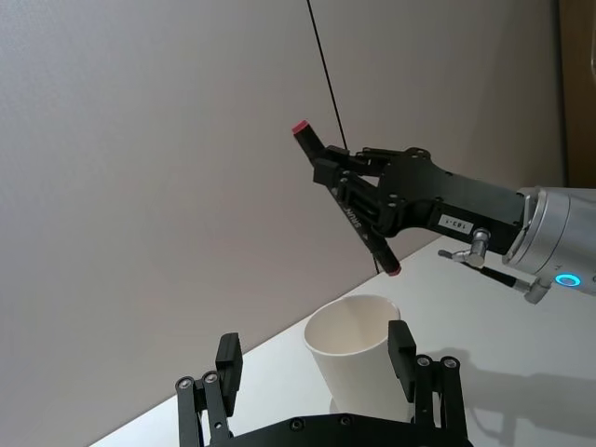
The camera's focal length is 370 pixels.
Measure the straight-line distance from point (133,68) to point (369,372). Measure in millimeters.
395 mm
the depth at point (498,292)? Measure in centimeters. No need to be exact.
48 cm
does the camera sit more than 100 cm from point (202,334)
No
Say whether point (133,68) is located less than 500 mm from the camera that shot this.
Yes
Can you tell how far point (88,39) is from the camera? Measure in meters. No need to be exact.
0.38 m
